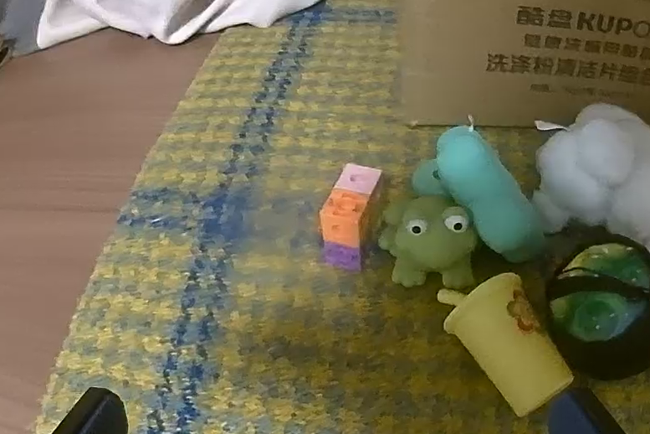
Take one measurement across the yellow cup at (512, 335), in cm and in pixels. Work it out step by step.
True size: about 3.2 cm
Edge pixels: (474, 357), (539, 321)
Size in pixels = sqrt((539 - 474)^2 + (357 - 321)^2) = 74 px
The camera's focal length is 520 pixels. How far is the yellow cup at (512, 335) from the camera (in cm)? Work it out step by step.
Distance = focal length * true size / size in pixels = 520 * 3.2 / 74 = 22.5 cm
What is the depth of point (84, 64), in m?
0.483
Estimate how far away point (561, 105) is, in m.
0.313
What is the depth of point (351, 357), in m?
0.241
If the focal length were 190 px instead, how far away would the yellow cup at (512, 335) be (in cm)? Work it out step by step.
Distance = focal length * true size / size in pixels = 190 * 3.2 / 74 = 8.2 cm
